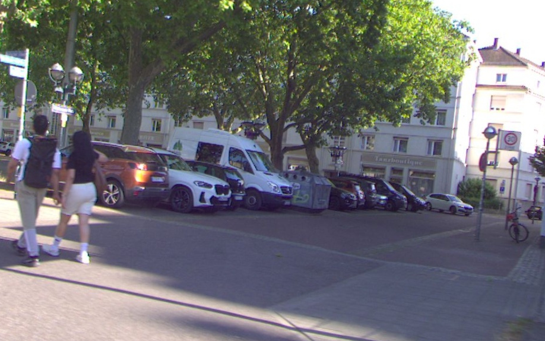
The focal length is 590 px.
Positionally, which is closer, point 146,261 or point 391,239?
point 146,261

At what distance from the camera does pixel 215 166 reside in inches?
767

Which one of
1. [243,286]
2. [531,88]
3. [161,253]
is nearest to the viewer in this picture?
[243,286]

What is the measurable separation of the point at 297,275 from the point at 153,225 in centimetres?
535

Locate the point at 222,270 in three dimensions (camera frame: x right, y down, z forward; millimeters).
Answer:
(-715, 1363, 8278)

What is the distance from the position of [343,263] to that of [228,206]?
23.9 feet

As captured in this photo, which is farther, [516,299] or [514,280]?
[514,280]

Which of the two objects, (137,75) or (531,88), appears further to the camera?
(531,88)

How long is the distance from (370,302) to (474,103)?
65.0 m

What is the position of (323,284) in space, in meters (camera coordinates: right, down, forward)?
(0.70, 1.52, 8.14)

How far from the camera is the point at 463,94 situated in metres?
60.8

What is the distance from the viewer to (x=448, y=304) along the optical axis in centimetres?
735

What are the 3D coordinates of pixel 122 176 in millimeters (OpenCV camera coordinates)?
(-3841, 141, 14742)

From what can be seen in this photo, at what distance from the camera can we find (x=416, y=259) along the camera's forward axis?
1263 cm

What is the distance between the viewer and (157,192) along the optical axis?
604 inches

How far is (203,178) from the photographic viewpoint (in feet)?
55.9

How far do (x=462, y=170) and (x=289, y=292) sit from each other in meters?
61.4

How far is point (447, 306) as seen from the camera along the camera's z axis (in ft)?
23.7

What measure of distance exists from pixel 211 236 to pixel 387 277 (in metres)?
3.97

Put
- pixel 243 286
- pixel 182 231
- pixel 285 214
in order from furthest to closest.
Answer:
pixel 285 214 > pixel 182 231 > pixel 243 286

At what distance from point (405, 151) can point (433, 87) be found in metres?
21.8

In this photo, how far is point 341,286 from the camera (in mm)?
8110

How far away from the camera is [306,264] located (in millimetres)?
9674
